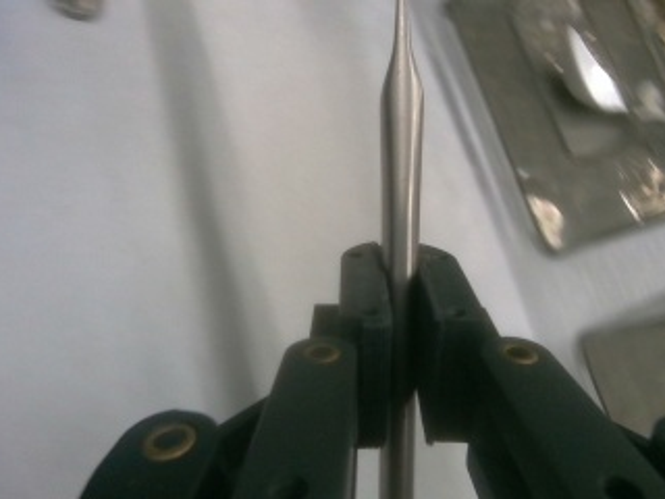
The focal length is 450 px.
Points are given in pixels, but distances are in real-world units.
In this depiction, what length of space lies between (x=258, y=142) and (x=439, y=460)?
12.7 centimetres

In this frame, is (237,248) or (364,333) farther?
(237,248)

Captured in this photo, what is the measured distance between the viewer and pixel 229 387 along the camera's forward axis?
13.1 cm

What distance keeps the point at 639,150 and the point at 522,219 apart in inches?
2.32

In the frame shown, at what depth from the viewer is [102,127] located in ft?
0.452

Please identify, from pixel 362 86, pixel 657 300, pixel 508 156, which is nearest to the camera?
pixel 362 86

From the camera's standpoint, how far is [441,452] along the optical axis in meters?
0.155

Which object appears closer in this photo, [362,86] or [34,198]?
[34,198]

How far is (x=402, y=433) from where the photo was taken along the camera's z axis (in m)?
0.084

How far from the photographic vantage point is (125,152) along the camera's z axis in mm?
139

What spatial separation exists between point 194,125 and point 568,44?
0.654 ft

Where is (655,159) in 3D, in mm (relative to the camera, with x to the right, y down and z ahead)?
(120, -34, 160)

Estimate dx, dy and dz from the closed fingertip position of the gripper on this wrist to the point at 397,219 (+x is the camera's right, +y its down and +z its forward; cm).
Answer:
(-0.2, -1.2, -2.5)

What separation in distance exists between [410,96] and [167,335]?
0.091 m

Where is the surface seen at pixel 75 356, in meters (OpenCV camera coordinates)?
(-0.065, 0.027, 0.117)

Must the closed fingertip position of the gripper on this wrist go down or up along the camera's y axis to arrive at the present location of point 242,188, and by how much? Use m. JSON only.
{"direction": "up", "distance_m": 0.027}

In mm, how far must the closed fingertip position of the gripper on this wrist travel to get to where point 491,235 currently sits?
105

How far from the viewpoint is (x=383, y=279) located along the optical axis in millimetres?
87

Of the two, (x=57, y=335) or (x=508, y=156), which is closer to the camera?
(x=57, y=335)

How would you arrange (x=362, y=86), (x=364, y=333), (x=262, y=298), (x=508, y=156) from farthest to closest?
(x=508, y=156), (x=362, y=86), (x=262, y=298), (x=364, y=333)

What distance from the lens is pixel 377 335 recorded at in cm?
7.3

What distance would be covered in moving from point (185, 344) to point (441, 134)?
0.468ft

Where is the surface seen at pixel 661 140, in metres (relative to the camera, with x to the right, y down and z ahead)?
(0.120, -0.040, 0.157)

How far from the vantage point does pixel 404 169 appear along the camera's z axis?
3.41 inches

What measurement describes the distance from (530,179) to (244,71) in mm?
136

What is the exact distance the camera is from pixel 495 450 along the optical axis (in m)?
0.063

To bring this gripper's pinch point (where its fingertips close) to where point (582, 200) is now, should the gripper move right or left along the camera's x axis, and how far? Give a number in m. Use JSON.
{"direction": "right", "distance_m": 0.093}
